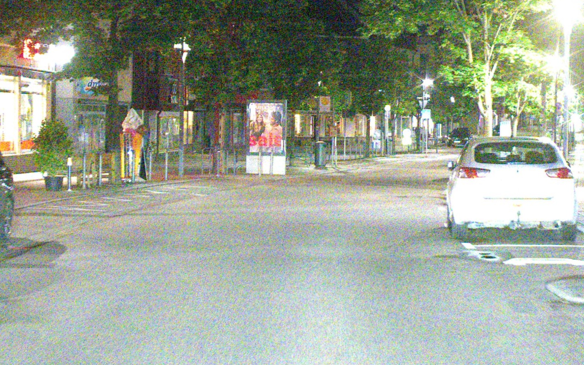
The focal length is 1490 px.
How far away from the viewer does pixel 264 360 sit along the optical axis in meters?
10.00

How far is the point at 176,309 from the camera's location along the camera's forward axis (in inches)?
513

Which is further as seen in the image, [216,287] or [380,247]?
[380,247]

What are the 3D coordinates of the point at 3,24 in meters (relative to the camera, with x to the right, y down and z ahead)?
(-7.46, -4.05, 38.59)

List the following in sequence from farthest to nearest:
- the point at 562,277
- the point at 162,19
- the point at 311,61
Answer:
the point at 311,61, the point at 162,19, the point at 562,277

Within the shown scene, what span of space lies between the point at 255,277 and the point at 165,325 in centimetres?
383

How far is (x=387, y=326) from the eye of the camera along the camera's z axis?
11670 mm

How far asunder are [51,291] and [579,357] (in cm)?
619

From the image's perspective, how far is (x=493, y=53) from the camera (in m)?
38.6

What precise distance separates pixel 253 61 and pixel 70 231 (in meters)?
28.2

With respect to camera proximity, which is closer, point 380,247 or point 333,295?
point 333,295

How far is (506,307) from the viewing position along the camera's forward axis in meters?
13.1

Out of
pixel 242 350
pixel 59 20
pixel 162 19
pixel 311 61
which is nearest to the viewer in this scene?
pixel 242 350

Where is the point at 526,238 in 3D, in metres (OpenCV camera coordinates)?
(3.31, 0.79, 20.89)

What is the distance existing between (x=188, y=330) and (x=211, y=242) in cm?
874

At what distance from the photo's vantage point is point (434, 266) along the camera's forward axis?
661 inches

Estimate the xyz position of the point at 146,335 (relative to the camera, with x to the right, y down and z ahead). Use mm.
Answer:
(-1090, 1141, 11205)

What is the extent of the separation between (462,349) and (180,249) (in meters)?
9.35

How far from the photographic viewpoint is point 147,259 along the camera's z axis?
1794cm

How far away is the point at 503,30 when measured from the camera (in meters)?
38.0

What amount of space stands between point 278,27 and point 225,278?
125ft

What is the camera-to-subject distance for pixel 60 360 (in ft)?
33.1

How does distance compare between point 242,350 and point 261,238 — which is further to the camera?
point 261,238
